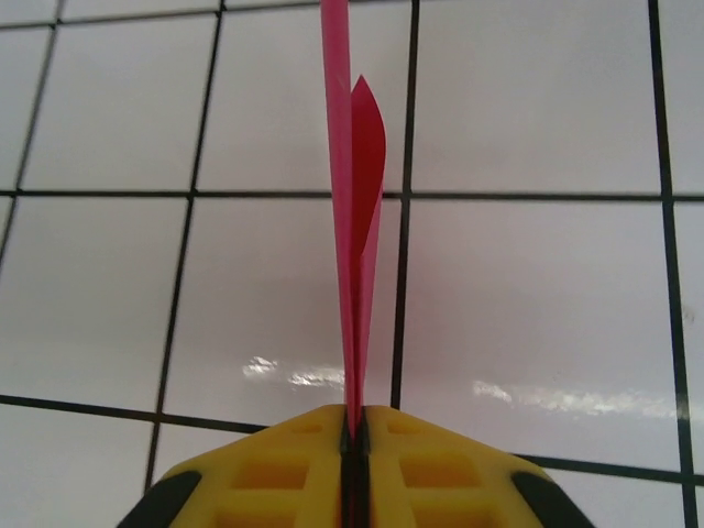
In camera coordinates, pixel (84, 183) has a depth of 22 centimetres.
In camera coordinates, pixel (424, 325) has a depth of 17 centimetres.
In camera coordinates, pixel (413, 36) has a depth of 20 centimetres.
In camera coordinates, pixel (209, 155) has a depth of 21 centimetres.
In camera coordinates, pixel (209, 233) has a depth of 20 centimetres.
In camera coordinates, pixel (167, 395) has a depth of 18 centimetres.
The image puts pixel (668, 193) at a depth of 17 centimetres.
Straight-line distance, pixel (167, 395) to pixel (424, 325): 11 centimetres.
